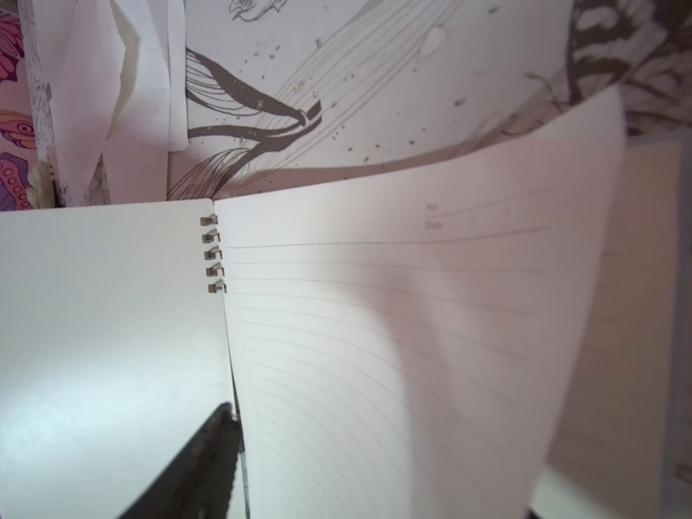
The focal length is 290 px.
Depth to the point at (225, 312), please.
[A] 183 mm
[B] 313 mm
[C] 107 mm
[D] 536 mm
A
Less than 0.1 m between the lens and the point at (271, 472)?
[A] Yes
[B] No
B
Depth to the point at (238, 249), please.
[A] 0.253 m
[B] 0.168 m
B
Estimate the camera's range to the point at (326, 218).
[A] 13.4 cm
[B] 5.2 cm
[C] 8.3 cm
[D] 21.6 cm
A
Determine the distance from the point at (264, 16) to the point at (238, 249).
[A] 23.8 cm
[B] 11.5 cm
B
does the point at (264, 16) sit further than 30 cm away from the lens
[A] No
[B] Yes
A
